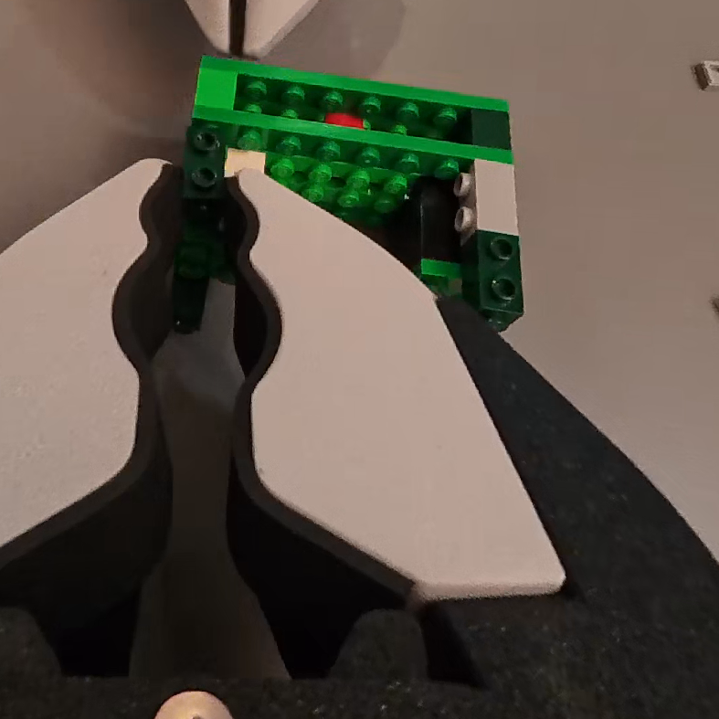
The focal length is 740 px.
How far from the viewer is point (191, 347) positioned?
158mm

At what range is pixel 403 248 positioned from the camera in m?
0.159

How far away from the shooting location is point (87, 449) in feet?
0.238

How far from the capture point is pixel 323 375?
86 mm

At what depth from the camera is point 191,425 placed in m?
0.154

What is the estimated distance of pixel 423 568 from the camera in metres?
0.071

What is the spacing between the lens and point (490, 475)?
0.261 feet

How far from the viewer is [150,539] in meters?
0.079
